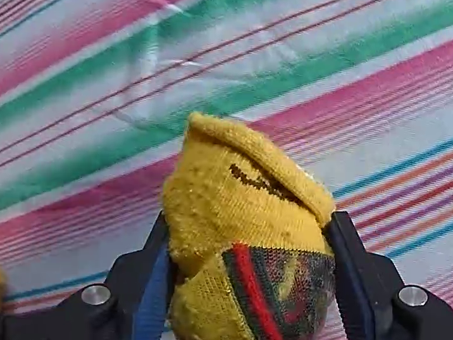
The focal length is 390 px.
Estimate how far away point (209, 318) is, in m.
0.086
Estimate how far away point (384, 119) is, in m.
0.148
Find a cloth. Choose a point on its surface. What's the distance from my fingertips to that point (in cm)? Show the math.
Where the fingertips would meet: pixel (255, 225), depth ≈ 12.9 cm
Cloth: pixel (252, 256), depth ≈ 9.1 cm
Ahead = object depth - fingertip depth = 9.1 - 12.9 = -3.8 cm
Right of the fingertips ≈ -0.1 cm
Down from the fingertips ≈ -0.3 cm
Distance = sqrt(ahead^2 + right^2 + down^2) = sqrt((-3.8)^2 + (-0.1)^2 + (-0.3)^2) = 3.8 cm
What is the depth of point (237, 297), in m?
0.086
